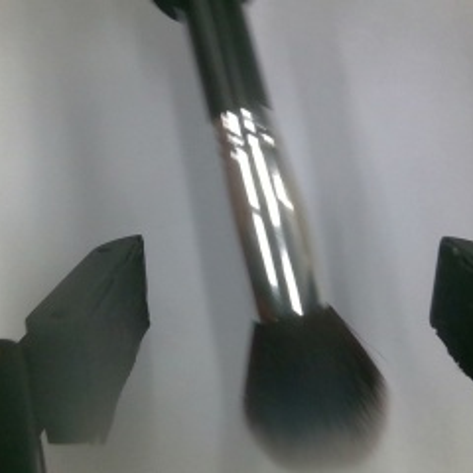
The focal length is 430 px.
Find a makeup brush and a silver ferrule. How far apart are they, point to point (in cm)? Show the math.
Makeup brush: at (314, 395), depth: about 9.7 cm
Silver ferrule: at (259, 180), depth: about 10.2 cm
Gap in the image plane: about 5.1 cm
Depth gap = 10.2 - 9.7 = 0.5 cm
Total distance = sqrt(gap in the image plane^2 + depth gap^2) = sqrt(5.1^2 + 0.5^2) = 5.1 cm
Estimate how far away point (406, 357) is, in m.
0.157
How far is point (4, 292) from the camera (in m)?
0.161
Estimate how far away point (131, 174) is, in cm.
16.5
